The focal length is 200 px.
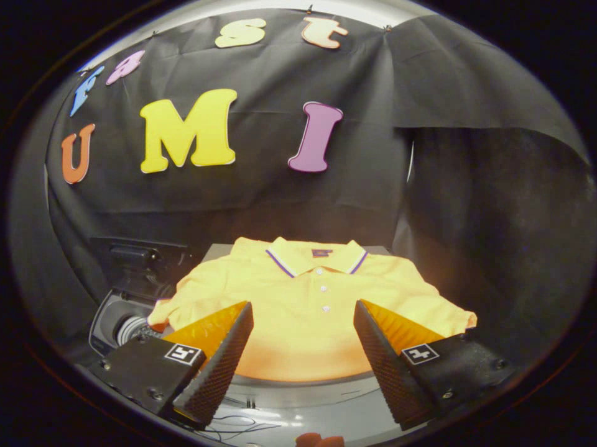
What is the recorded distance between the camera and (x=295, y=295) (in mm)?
244

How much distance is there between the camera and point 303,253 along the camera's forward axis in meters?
0.350

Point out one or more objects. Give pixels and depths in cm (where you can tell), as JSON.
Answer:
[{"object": "dark washing machine", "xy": [133, 273]}, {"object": "bright yellow short-sleeved polo shirt", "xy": [307, 304], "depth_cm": 22.9}, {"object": "black cloth wall", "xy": [462, 217], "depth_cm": 41.2}]

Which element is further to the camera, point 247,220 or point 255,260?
point 247,220

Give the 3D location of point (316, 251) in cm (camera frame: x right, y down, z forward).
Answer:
(3.2, 5.8, 36.1)

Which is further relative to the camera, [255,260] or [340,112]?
[340,112]

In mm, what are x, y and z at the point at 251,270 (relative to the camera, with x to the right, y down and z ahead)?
(-72, 83, 292)

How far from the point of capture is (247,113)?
0.541 meters

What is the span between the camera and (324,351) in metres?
0.159

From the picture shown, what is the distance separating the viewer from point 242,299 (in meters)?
0.225

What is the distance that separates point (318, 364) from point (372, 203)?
2.154 feet

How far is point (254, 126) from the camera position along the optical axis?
56.8cm

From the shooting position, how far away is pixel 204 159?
1.921ft

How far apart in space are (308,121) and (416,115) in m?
0.372

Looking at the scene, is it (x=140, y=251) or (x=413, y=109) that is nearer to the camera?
(x=140, y=251)

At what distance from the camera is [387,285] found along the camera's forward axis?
9.90 inches

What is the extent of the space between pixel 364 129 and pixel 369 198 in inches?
11.51

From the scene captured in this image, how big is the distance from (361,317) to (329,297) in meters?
0.127
